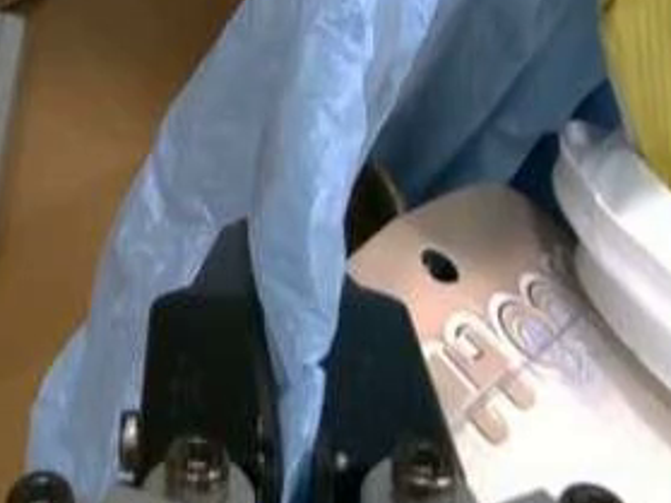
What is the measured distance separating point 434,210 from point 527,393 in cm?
3.5

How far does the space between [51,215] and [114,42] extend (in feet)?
0.765

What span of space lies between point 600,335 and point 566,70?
4.1 cm

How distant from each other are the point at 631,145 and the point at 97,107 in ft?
2.684

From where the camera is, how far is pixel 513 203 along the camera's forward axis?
166 mm

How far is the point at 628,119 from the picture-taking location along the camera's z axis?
5.79 inches

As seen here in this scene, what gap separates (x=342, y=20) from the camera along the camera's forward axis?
0.094 m

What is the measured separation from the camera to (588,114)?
166 mm

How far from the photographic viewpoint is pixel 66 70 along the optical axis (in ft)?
2.948

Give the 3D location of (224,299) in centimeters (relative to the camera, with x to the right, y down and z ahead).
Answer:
(-1.5, 0.5, 10.7)

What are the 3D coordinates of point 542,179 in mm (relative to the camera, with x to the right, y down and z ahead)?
(42, -11, 174)

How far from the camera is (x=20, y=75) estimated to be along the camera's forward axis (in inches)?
34.09

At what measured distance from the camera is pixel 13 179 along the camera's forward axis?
79.4 centimetres

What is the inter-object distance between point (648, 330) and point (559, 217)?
30 mm

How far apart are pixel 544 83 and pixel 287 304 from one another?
94 mm

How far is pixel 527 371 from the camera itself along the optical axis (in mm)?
140

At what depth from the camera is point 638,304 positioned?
141 mm

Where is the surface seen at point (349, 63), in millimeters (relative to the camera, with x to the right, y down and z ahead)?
(1, -16, 93)
